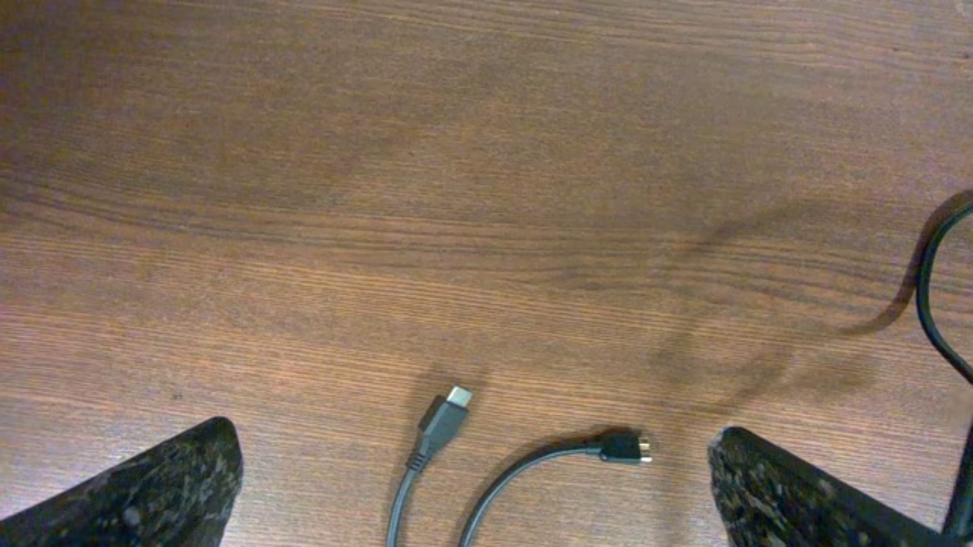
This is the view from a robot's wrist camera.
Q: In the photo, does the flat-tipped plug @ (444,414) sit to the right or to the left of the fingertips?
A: left
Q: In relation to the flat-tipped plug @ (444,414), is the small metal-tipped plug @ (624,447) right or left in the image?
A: right
